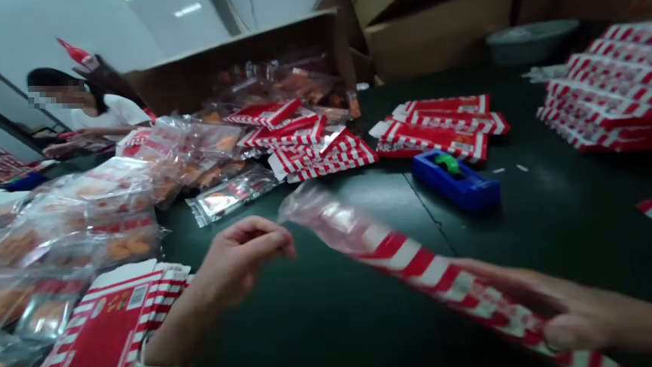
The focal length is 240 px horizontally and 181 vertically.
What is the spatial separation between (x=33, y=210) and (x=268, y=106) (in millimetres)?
686

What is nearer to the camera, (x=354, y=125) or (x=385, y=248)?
(x=385, y=248)

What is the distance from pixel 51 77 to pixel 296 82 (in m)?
1.160

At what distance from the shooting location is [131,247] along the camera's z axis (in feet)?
1.593

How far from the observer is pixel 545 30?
2.715ft

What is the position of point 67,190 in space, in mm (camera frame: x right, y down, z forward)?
(-653, 28, 513)

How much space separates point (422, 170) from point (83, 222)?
0.756 metres

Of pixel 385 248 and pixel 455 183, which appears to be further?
pixel 455 183

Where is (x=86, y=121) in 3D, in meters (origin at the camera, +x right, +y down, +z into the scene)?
(-1.355, -0.458, 1.107)

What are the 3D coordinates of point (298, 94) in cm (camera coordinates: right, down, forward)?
(-9.0, -38.9, 74.6)

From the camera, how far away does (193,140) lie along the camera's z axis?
660 millimetres

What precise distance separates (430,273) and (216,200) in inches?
21.50

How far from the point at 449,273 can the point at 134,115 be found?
1577 millimetres

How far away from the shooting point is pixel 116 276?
422mm

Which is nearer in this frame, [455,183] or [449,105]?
[455,183]

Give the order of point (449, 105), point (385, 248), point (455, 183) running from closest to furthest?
point (385, 248)
point (455, 183)
point (449, 105)

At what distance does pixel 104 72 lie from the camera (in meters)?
1.445

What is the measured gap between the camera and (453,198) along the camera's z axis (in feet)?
1.535

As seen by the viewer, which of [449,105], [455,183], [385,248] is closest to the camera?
[385,248]

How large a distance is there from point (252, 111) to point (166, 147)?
0.289 m

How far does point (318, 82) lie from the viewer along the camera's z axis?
2.539ft

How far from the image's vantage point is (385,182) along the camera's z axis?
55.5 centimetres

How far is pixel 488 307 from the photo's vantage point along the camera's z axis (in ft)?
0.662
